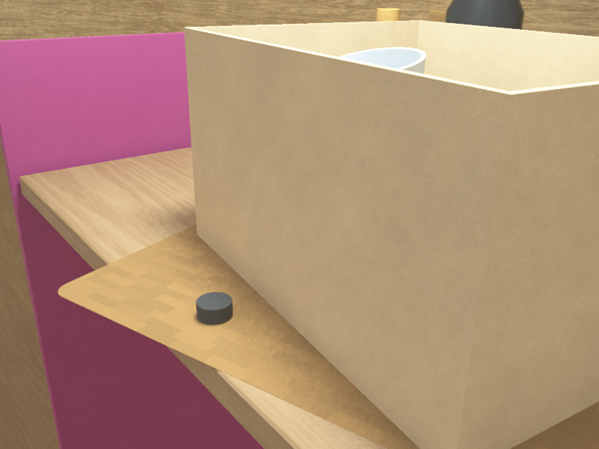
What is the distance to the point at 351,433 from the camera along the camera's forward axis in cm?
36.8

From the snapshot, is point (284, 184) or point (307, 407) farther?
point (284, 184)

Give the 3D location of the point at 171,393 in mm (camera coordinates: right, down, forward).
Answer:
(-251, 332, 1144)

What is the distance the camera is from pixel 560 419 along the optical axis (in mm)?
378

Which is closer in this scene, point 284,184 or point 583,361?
point 583,361

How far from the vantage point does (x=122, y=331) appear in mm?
1030

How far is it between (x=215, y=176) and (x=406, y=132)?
0.962 ft

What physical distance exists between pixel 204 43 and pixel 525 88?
32.2cm

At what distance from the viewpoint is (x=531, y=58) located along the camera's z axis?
1.892 feet

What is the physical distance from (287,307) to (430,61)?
0.38 metres

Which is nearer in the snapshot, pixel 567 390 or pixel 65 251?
pixel 567 390

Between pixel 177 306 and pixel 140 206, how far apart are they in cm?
25.6

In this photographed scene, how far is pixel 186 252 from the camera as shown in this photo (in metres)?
0.61

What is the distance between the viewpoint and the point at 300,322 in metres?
0.47

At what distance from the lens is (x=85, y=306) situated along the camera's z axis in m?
0.51

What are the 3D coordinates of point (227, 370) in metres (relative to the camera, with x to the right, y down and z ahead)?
(-0.053, 0.107, 0.426)

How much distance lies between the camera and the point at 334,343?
42.5cm
